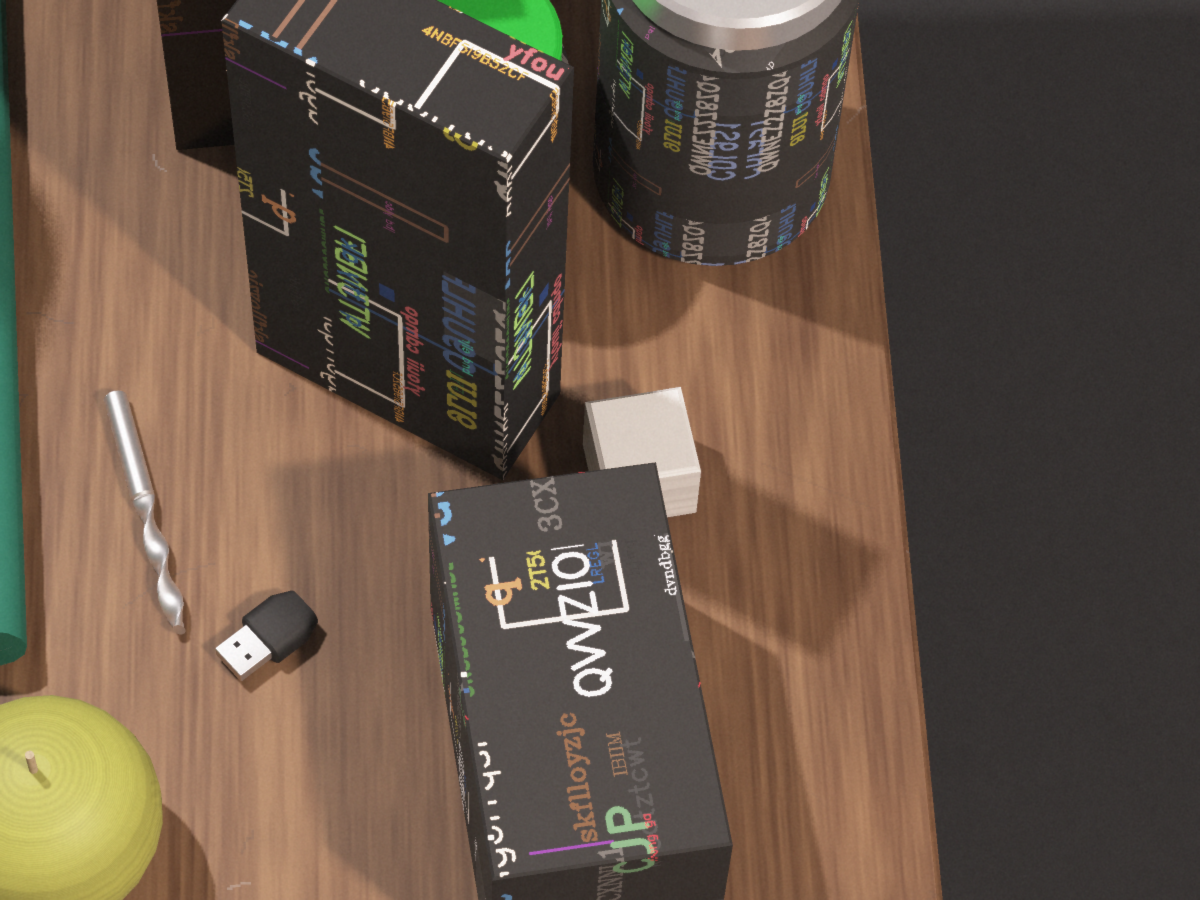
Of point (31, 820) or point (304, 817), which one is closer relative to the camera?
point (31, 820)

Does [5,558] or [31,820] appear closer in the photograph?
[31,820]

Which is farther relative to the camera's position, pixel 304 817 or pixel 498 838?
pixel 304 817

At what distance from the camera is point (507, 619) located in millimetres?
1009

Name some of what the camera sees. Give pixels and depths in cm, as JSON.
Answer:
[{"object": "plug", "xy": [268, 634], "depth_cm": 107.8}, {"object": "box", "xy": [575, 691], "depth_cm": 99.9}]

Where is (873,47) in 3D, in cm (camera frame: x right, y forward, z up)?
(14.9, 197.2, 21.9)

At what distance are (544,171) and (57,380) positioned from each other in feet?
0.693

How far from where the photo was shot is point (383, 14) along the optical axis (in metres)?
0.978

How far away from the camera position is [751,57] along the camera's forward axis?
1.052 m

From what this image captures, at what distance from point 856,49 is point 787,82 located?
0.139 m

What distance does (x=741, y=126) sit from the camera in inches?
42.46

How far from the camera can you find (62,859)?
99.7 cm

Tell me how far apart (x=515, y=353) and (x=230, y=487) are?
112mm

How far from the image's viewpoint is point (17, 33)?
1.190 metres

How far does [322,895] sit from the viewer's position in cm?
105.0

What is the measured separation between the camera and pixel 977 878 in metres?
1.743

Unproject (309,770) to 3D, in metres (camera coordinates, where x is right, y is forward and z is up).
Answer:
(-0.086, 1.068, -0.095)

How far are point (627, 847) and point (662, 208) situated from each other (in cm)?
23.6
